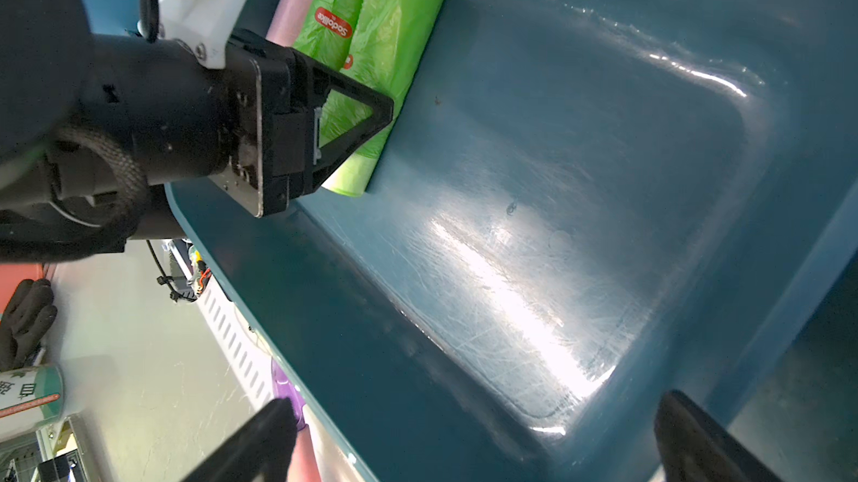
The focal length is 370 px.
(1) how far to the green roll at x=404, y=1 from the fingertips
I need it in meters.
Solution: about 0.211 metres
